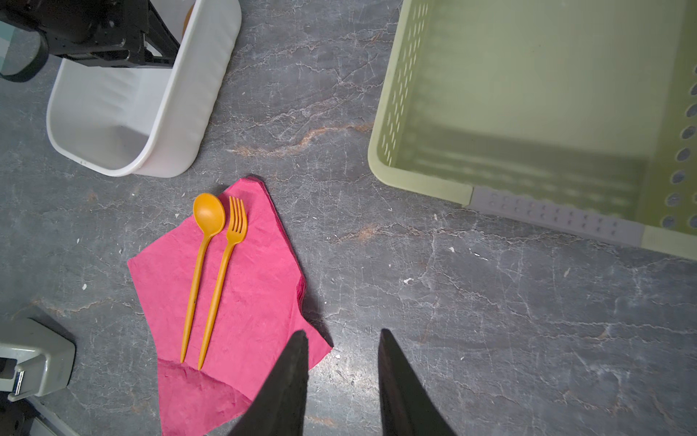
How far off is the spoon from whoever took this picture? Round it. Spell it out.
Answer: ten inches
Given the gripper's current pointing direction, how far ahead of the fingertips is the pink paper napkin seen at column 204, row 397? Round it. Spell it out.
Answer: three inches
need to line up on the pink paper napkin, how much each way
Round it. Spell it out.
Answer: five inches to the left and seven inches down
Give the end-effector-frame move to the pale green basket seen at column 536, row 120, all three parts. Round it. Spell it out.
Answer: seven inches to the right, two inches up and six inches forward
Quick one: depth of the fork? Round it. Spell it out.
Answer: ten inches
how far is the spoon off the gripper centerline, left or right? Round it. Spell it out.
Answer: five inches to the left
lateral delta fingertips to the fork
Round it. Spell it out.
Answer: four inches to the left
